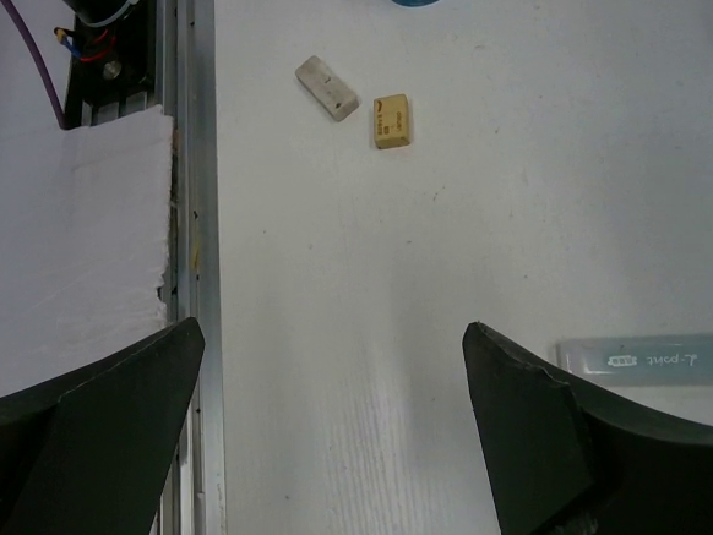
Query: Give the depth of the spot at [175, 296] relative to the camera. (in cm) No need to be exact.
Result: roughly 34 cm
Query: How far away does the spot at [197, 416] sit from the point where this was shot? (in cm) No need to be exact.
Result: roughly 31 cm
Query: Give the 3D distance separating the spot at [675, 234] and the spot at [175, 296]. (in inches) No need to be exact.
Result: roughly 12 in
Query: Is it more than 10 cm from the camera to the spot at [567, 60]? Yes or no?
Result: yes
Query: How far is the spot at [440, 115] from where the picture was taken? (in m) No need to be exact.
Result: roughly 0.32 m
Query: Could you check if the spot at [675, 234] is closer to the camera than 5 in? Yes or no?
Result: no
